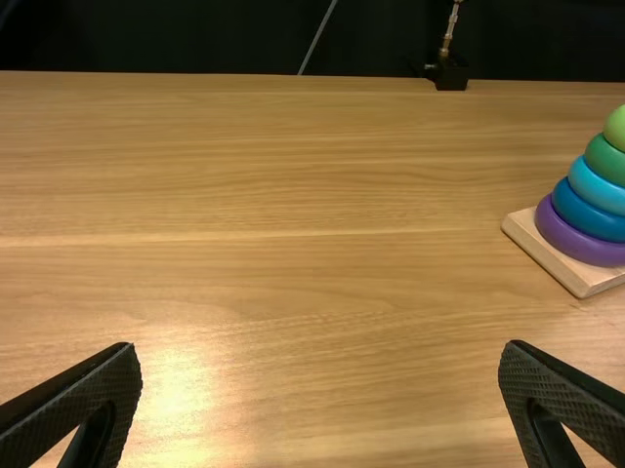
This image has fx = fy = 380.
How far is the surface at (59, 205) from me, looking through this camera?
1) 0.53 meters 2) 0.32 meters
2
Could you estimate how far the surface at (56, 392) is from the camera?
1) 0.10 meters 2) 0.15 meters 3) 0.06 meters
3
How far is the surface at (562, 23) from where the picture was taken?
1) 1.77 meters 2) 0.66 meters 3) 2.90 meters 4) 1.08 meters
2
What distance separates the surface at (482, 68) from the camera?
1) 0.68 meters 2) 1.12 meters
1
